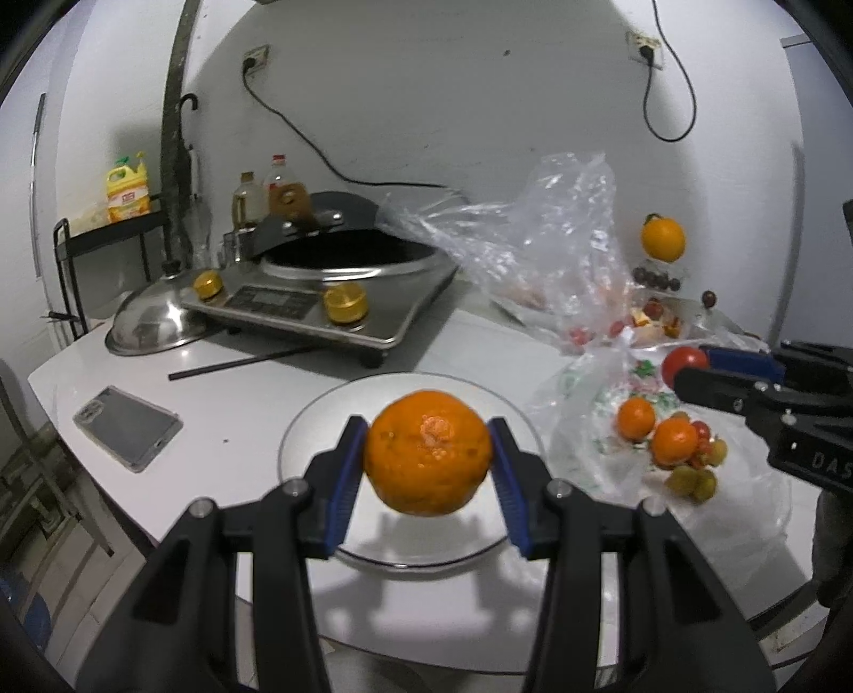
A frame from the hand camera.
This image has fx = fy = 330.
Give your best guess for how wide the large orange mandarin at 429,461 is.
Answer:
4.0 cm
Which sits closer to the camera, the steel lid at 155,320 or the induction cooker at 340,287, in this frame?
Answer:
the induction cooker
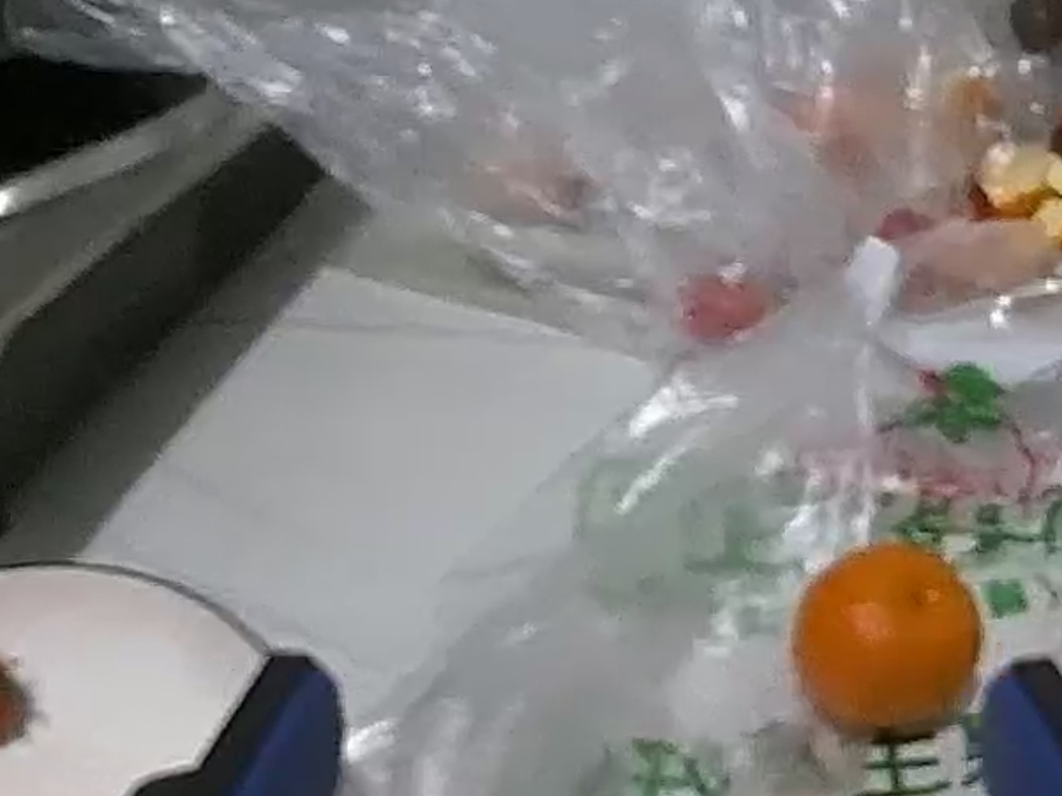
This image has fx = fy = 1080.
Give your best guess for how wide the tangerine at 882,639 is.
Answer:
4.1 cm
